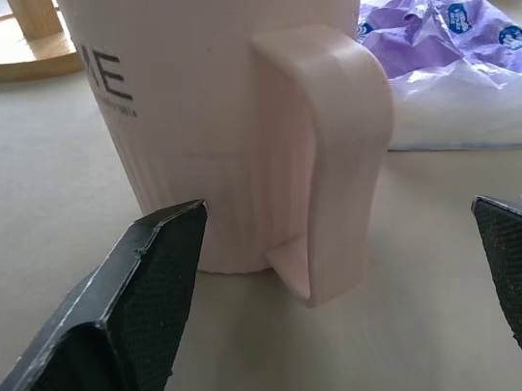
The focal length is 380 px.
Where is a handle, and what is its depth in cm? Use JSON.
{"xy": [332, 78], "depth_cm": 7.2}
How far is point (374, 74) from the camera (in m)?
0.076
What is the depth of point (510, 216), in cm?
8.3
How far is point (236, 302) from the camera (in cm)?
12.4
